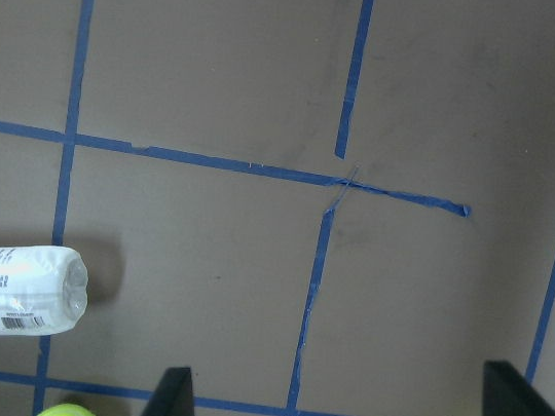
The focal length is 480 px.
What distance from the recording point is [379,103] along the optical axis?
43.6 centimetres

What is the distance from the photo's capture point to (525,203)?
1.483 ft

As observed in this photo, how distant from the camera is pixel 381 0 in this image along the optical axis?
1.387 feet

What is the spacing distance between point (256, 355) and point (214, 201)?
0.16 metres

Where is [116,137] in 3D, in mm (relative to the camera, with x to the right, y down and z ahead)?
(-145, -64, 436)

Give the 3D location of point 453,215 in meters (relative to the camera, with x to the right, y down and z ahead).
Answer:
(0.169, 0.007, 0.452)

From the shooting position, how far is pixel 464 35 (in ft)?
1.41

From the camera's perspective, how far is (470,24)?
1.402 feet

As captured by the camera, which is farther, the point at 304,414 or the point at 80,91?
the point at 304,414

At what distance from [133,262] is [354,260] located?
0.21m

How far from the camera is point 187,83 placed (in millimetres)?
430

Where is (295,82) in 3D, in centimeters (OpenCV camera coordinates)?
(1.6, -11.4, 43.2)

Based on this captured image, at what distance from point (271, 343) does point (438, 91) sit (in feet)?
0.94

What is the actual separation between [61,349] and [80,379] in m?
0.04

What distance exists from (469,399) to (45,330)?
40.5 cm

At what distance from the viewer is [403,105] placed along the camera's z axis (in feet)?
1.43

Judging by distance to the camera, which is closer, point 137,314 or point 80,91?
point 80,91

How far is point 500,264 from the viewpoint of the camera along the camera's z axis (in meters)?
0.46

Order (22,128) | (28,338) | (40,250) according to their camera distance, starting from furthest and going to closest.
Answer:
(28,338) > (22,128) > (40,250)

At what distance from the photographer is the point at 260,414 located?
47.6 cm

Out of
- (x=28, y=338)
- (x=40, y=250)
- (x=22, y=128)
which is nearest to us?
(x=40, y=250)

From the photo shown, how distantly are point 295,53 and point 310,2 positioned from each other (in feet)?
0.15

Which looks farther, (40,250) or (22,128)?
(22,128)
